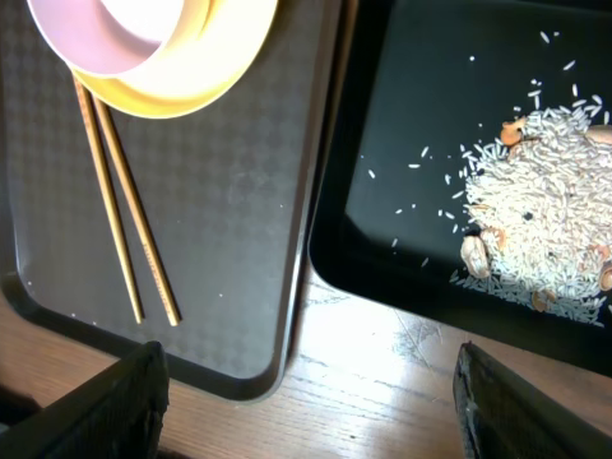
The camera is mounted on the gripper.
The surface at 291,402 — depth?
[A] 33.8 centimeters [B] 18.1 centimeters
[A] 33.8 centimeters
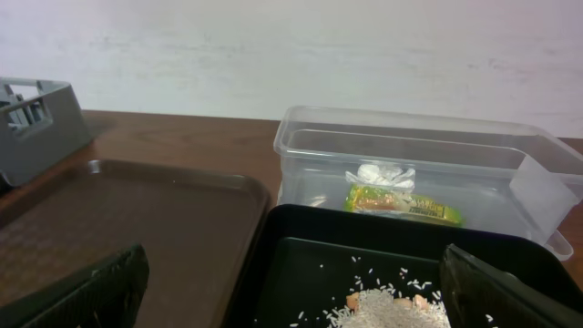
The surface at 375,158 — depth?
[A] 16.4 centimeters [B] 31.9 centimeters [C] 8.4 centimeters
[B] 31.9 centimeters
